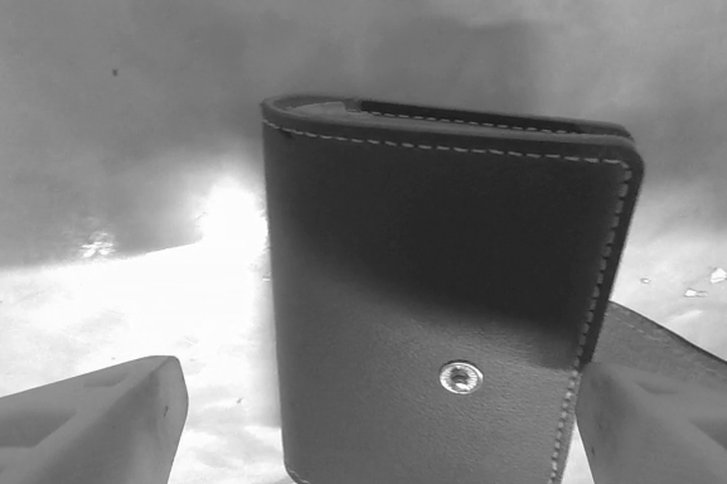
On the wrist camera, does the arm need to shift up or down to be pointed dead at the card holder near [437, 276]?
up
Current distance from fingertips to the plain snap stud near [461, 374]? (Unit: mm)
21
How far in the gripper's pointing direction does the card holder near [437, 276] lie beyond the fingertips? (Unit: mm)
12
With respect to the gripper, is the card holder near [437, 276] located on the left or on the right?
right
